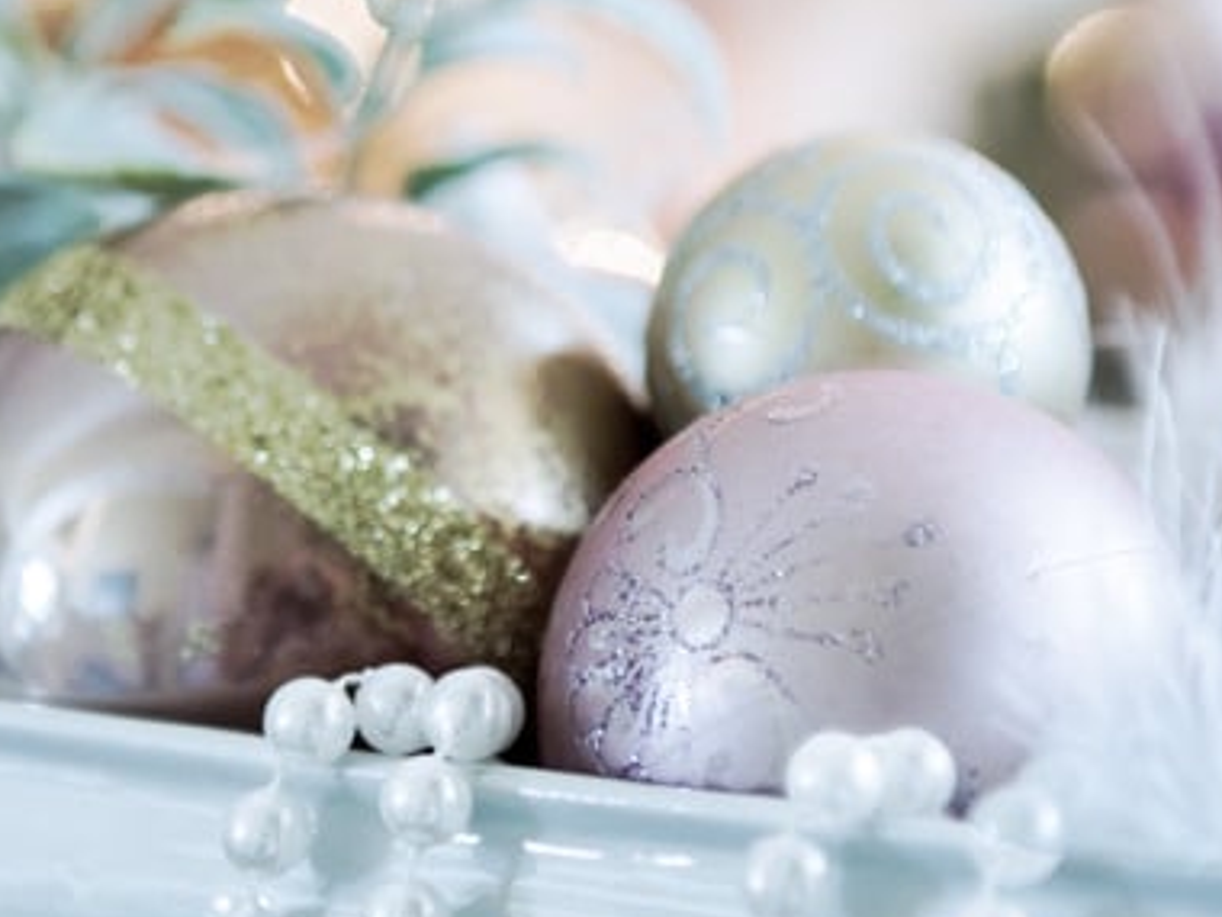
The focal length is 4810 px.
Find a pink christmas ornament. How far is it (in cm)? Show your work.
Location: (847, 587)
Endpoints: (545, 648), (1149, 522)
Size in pixels = sqrt((1149 - 545)^2 + (648 - 522)^2) = 617 px
True size: about 7.3 cm
Depth = focal length * true size / size in pixels = 4810 * 7.3 / 617 = 56.9 cm
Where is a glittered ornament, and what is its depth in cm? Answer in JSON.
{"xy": [252, 464], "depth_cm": 60.6}
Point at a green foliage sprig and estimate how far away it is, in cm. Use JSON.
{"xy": [85, 82], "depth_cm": 69.9}
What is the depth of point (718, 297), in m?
0.631
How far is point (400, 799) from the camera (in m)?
0.563
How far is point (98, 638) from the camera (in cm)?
60.4
